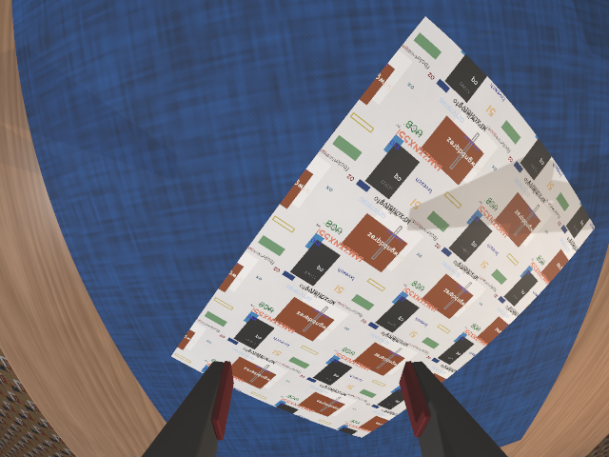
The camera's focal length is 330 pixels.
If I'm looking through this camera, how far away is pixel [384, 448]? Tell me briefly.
Depth: 30.7 cm.
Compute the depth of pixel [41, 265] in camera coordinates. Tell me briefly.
Estimated at 21.0 cm.
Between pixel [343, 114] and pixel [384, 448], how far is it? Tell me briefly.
Best guess: 34.5 cm.
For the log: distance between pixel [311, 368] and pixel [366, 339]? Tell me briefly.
Looks like 5.1 cm.
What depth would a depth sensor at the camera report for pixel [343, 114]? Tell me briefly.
16.8 cm, roughly.
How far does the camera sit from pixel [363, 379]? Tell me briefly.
Close to 25.1 cm.
